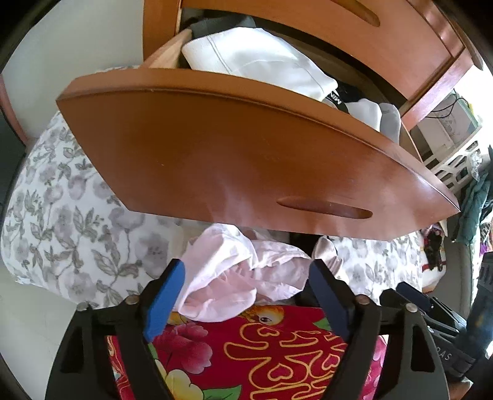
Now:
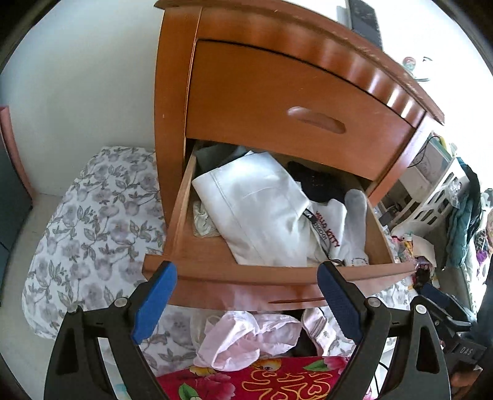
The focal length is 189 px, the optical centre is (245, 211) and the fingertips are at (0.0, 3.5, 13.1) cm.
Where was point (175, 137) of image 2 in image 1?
[168, 9]
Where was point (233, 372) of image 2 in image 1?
[213, 323]
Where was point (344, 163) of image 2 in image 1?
[378, 63]
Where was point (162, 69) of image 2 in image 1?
out of view
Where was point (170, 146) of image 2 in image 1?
[162, 16]
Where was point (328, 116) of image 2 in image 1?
[360, 3]
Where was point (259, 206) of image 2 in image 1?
[270, 72]
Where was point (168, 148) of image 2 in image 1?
[158, 20]
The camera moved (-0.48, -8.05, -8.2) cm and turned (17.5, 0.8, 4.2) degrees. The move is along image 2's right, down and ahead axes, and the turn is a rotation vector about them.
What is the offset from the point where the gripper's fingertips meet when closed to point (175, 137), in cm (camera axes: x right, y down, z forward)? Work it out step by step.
Match in image 1: (168, 9)
Lens distortion: too large to triangulate
Depth by eye ≈ 24.7 cm
Right of the camera ≈ -10.3 cm
Down from the camera ≈ -10.8 cm
Offset = (right, down, depth) − fingertips = (-10.3, -10.8, 24.7) − (0.0, 3.5, 13.1) = (-10.3, -14.3, 11.6) cm
Between the fingers? no
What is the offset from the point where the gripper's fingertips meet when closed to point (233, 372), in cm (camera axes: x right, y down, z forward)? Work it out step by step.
Match in image 1: (213, 323)
Lens distortion: too large to triangulate
Depth by eye ≈ 19.7 cm
Right of the camera ≈ -1.7 cm
Down from the camera ≈ 23.0 cm
Offset = (right, down, depth) − fingertips = (-1.7, 23.0, 19.7) − (0.0, 3.5, 13.1) = (-1.7, 19.5, 6.6) cm
Between the fingers? no
